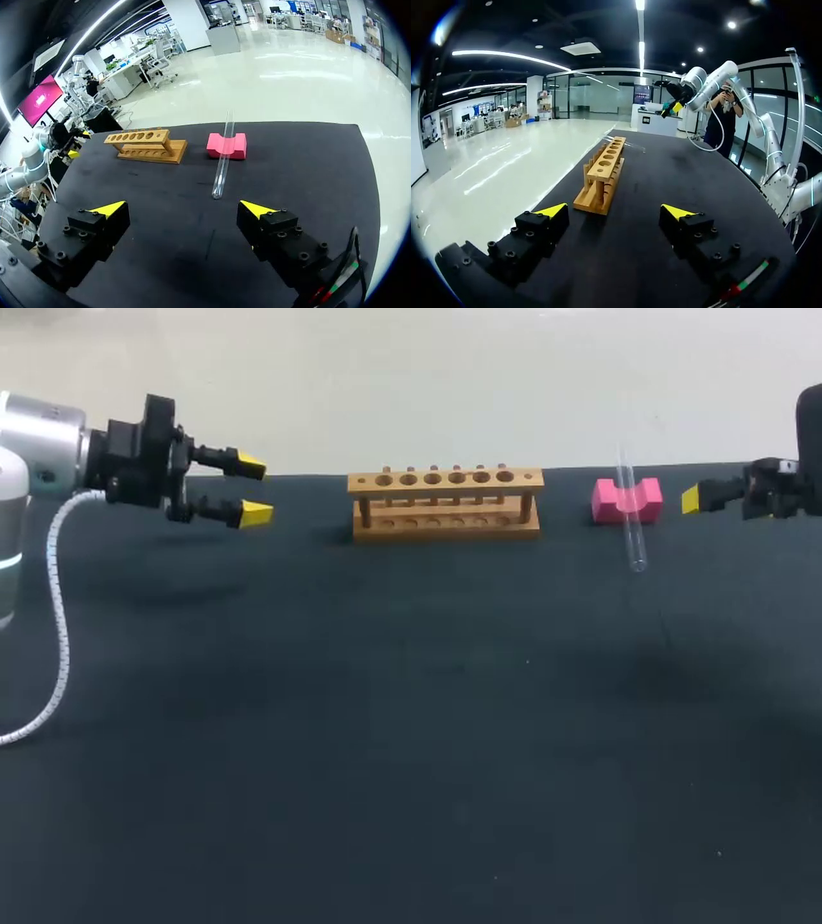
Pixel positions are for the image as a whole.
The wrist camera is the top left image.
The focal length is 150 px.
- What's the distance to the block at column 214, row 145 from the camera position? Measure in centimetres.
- 32 centimetres.
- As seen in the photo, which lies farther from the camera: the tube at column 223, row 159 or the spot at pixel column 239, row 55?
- The spot at pixel column 239, row 55.
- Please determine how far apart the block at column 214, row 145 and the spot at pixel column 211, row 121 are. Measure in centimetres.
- 142 centimetres.
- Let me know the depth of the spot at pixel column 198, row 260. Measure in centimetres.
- 21 centimetres.
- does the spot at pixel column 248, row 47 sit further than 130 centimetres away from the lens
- Yes.
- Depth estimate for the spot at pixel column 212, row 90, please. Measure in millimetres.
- 2130 millimetres.
